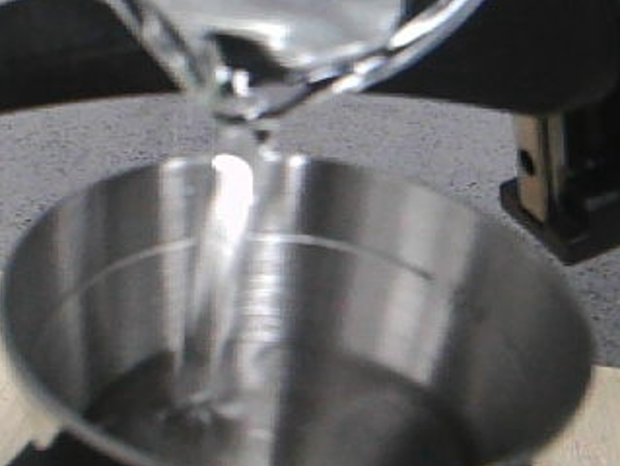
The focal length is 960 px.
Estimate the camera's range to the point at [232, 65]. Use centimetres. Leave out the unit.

9.2

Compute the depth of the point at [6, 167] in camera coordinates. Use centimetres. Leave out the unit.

42.2

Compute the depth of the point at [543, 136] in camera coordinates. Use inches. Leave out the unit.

5.4

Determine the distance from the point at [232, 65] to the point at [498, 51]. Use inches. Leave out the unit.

1.5

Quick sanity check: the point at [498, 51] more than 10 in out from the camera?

no

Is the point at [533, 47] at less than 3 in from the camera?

no

